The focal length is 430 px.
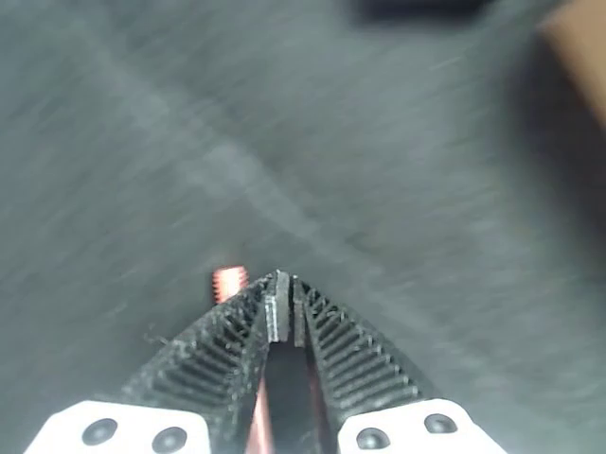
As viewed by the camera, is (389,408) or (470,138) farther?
(470,138)

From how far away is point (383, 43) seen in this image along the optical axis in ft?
0.43

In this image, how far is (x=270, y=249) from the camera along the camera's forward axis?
0.14m

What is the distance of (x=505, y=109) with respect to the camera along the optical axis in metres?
0.13

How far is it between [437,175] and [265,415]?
97mm

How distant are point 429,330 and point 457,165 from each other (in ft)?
0.17

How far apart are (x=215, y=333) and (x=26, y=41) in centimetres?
11.5

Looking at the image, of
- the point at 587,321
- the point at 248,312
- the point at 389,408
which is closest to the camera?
the point at 389,408

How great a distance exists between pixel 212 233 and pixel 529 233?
100 mm

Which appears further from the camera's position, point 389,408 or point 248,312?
point 248,312

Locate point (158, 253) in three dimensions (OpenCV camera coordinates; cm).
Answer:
(-4.7, 1.1, 14.4)

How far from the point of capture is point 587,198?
0.13 m

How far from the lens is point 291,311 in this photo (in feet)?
0.42

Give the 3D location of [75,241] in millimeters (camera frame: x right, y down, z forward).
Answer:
(-75, 7, 145)

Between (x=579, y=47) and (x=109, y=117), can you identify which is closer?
(x=579, y=47)

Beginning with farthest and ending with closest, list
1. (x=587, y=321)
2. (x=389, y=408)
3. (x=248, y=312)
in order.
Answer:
(x=587, y=321) > (x=248, y=312) > (x=389, y=408)

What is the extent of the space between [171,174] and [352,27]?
73 millimetres

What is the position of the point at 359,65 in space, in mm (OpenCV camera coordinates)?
(19, -48, 133)

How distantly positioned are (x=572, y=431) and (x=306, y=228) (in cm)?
11.0

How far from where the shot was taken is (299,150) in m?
0.14

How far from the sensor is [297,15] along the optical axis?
0.437ft

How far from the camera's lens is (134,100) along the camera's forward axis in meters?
0.14

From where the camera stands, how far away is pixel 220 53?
5.34 inches
